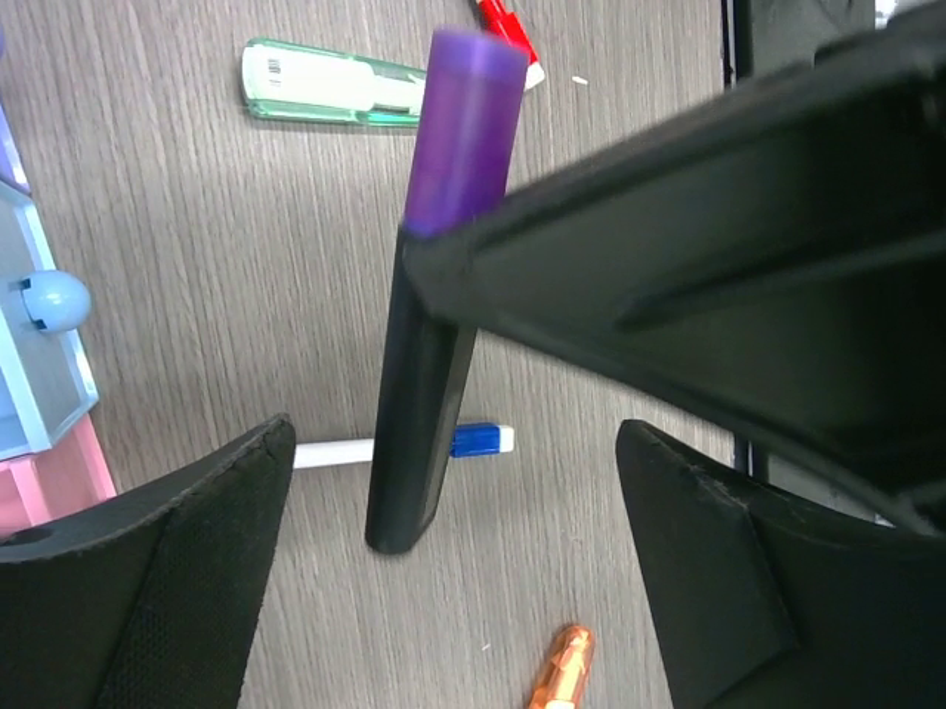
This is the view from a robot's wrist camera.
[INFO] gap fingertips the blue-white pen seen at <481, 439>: 0.120 metres
